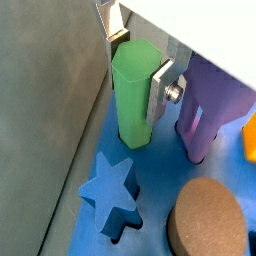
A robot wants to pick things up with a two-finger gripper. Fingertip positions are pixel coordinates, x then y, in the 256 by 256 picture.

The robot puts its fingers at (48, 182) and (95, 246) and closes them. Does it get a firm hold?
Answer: No

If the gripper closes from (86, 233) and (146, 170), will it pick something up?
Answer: Yes

